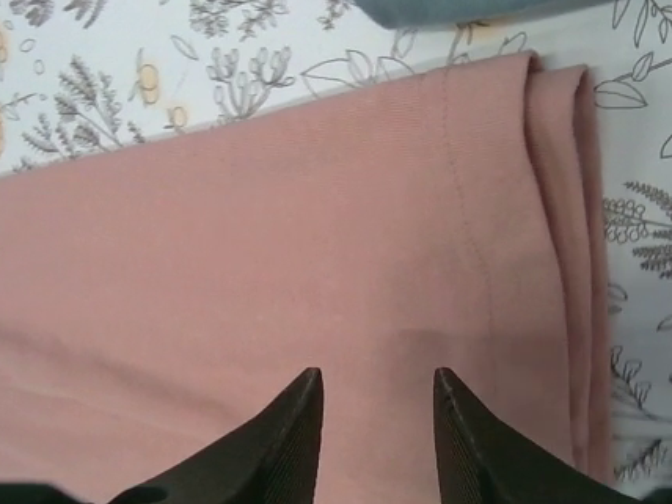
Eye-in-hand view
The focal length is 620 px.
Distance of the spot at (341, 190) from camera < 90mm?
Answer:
no
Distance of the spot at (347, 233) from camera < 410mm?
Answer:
yes
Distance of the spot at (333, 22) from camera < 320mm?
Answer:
yes
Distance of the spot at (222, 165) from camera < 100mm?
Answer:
no
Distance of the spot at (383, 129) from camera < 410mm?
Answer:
yes
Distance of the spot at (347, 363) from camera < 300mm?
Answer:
yes
